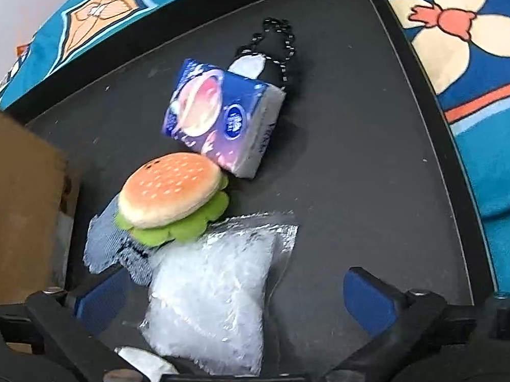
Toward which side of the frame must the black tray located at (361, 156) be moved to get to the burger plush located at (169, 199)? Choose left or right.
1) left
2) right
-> 1
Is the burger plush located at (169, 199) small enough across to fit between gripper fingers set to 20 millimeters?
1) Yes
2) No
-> 2
